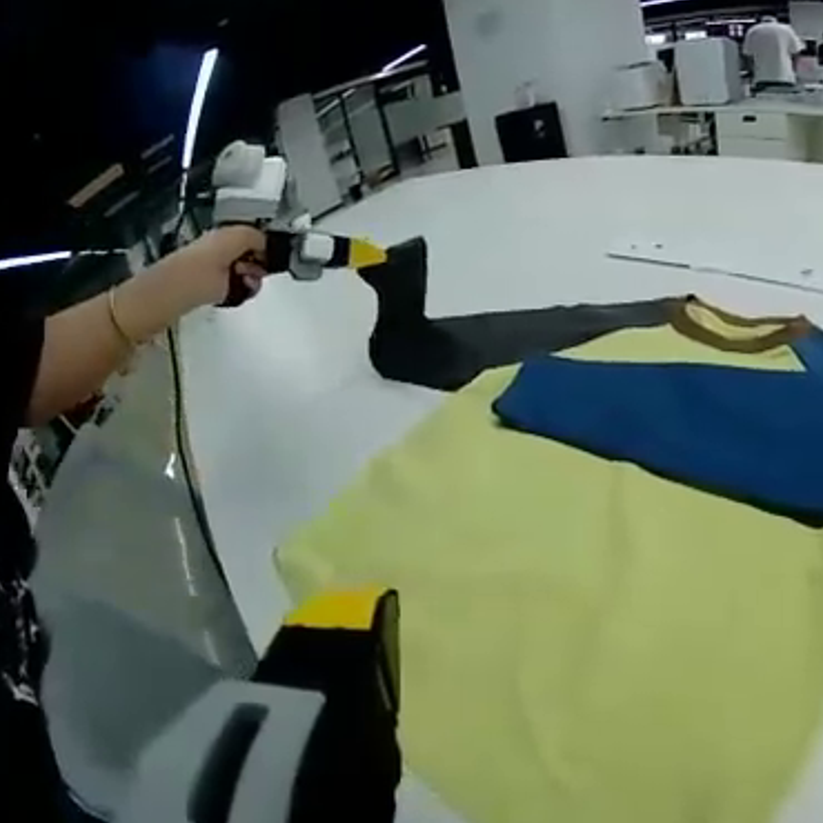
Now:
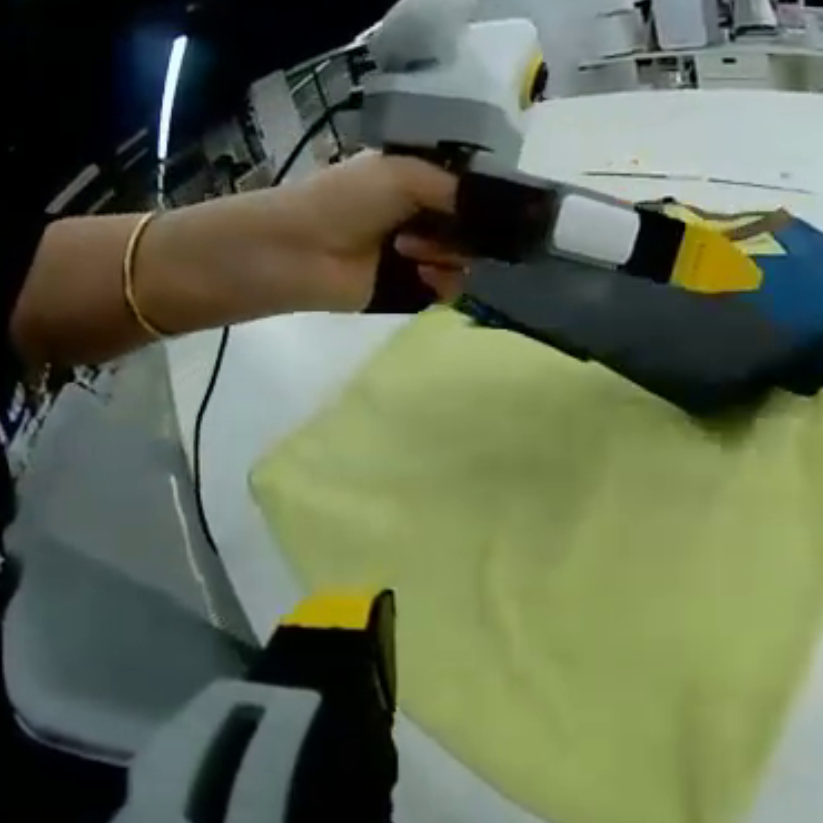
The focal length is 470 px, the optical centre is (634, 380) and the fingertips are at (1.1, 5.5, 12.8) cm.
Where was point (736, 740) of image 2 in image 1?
[741, 821]
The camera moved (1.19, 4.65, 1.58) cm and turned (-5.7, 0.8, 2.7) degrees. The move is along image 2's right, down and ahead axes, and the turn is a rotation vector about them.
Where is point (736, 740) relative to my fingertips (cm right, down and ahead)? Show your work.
In image 1: (741, 821)
Lens distortion: too large to triangulate
Depth by eye: about 12.8 cm
Right of the camera: about 3.6 cm
Down from the camera: about 12.8 cm
From the fingertips = (right, down, depth) - fingertips = (3.6, 12.8, 12.8) - (1.1, 5.5, 12.8) = (2.5, 7.3, 0.0) cm
Would the fingertips close on that exact spot? no
